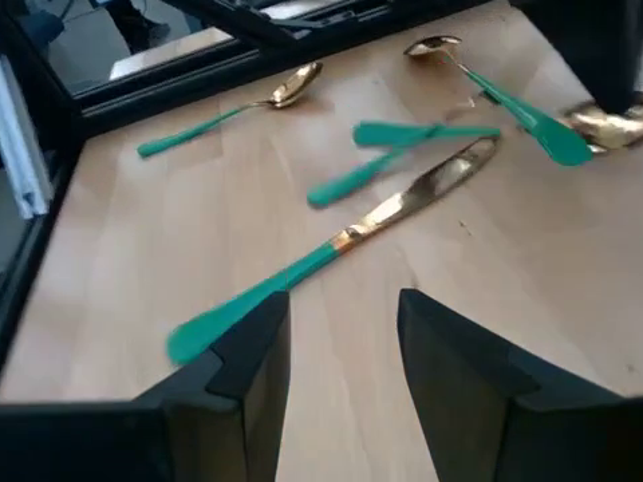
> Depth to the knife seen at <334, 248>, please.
23.7 cm
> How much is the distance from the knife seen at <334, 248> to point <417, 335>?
14.7 cm
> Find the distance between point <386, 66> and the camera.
36.8 cm
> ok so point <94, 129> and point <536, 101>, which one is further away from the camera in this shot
point <94, 129>
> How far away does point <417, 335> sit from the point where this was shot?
9.2 cm
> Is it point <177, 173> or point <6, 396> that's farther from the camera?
point <177, 173>
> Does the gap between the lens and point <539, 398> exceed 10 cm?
no
